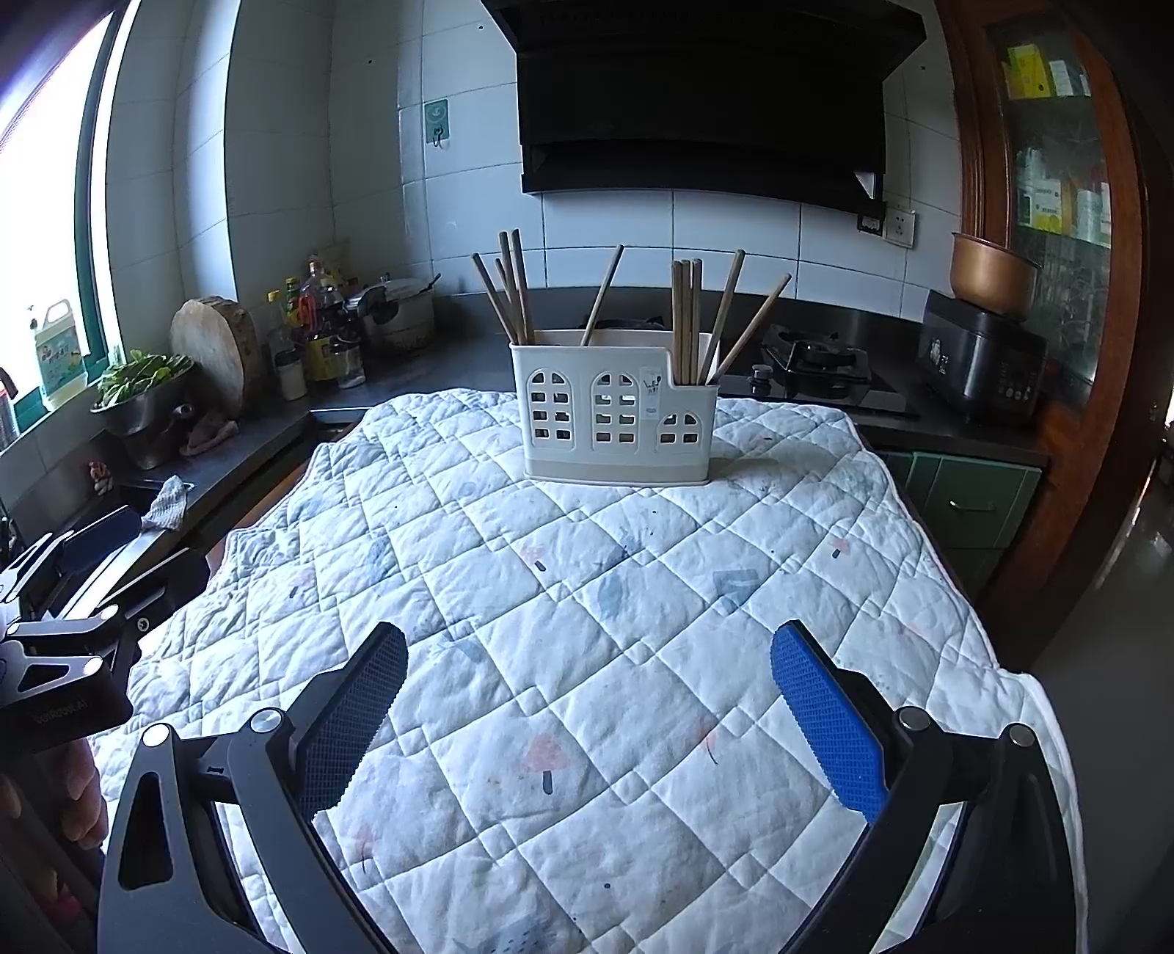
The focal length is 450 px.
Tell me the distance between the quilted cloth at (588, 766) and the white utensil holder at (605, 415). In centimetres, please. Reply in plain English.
distance from the quilted cloth at (588, 766) to the white utensil holder at (605, 415) is roughly 31.1 centimetres
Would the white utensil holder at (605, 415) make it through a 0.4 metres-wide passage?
yes
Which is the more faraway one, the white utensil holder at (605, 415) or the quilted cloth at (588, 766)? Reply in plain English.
Seen from the camera, of the white utensil holder at (605, 415) and the quilted cloth at (588, 766) the further one is the white utensil holder.
